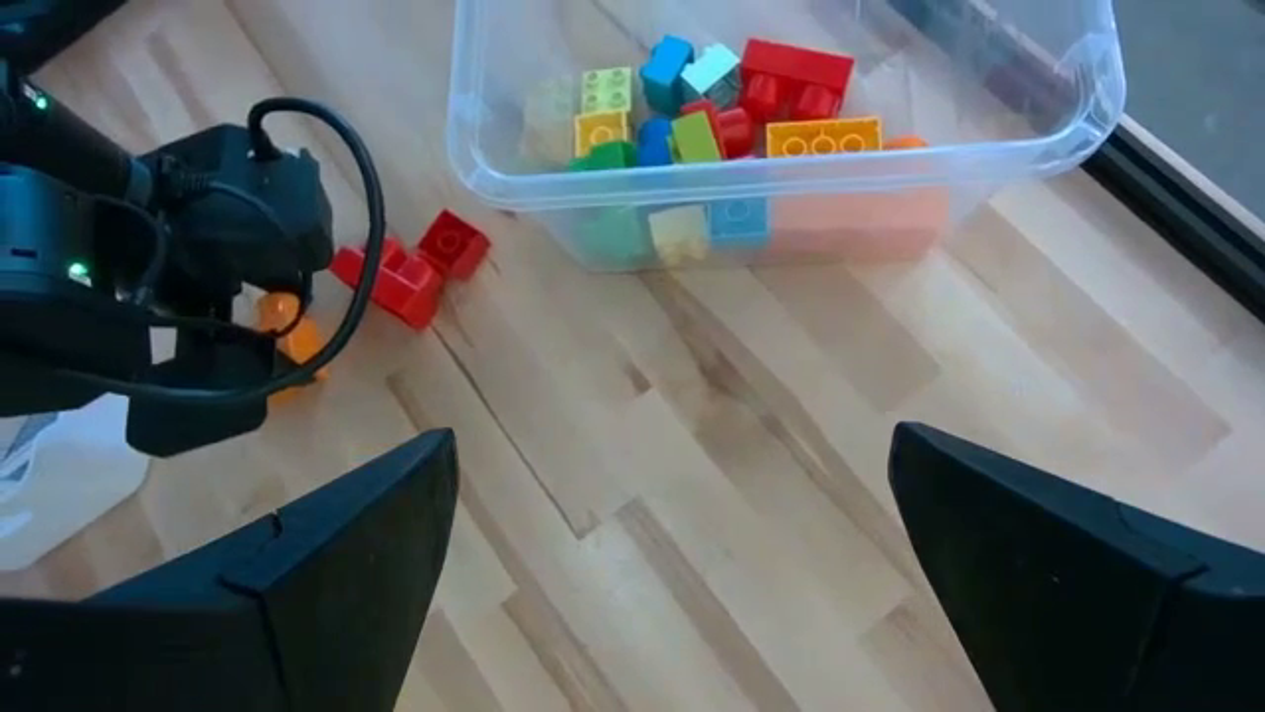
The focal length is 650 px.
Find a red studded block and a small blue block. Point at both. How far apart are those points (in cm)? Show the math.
Red studded block: pixel (455, 246), depth ≈ 39.9 cm
Small blue block: pixel (740, 230), depth ≈ 31.6 cm
Gap in the image plane ≈ 16.2 cm
Depth gap = 39.9 − 31.6 = 8.3 cm
Total distance = √(gap in the image plane² + depth gap²) = √(16.2² + 8.3²) = 18.2 cm
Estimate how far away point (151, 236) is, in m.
0.27
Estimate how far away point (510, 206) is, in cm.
25.6
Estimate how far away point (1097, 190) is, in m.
0.36
